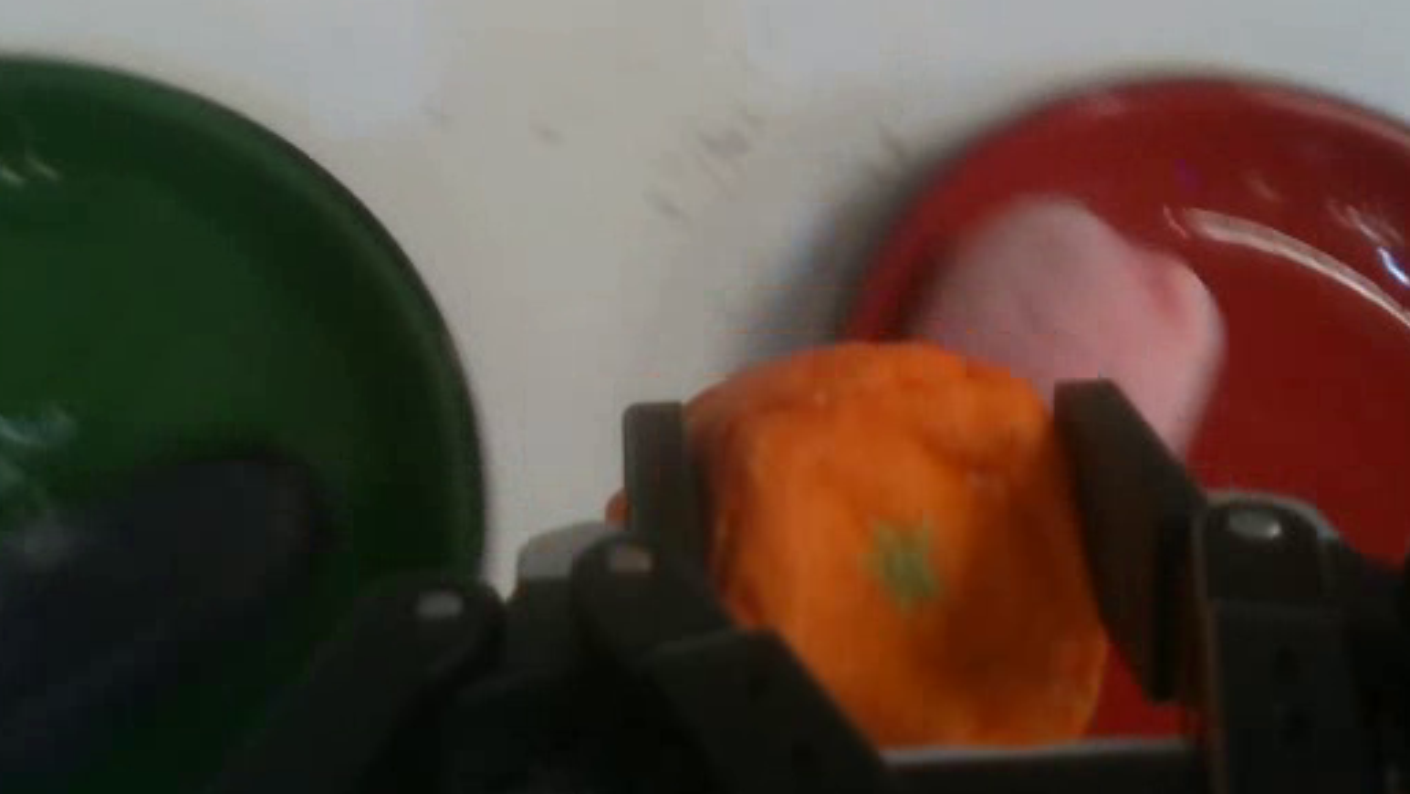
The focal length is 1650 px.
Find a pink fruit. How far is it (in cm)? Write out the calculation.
Position in the image: (1080, 310)
Endpoints: (957, 248), (1216, 371)
Size in the image = sqrt((1216 - 957)^2 + (371 - 248)^2) = 287 px
Actual size: about 6.2 cm
Depth = focal length * actual size / size in the image = 1650 * 6.2 / 287 = 35.6 cm
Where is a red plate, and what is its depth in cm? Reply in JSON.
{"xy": [1315, 162], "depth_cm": 44.2}
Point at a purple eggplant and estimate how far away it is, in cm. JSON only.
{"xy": [1, 639], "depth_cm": 30.2}
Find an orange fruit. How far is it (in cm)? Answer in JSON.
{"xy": [899, 573], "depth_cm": 16.1}
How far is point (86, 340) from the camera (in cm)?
37.9
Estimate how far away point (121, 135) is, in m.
0.386
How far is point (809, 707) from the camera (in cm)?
10.5
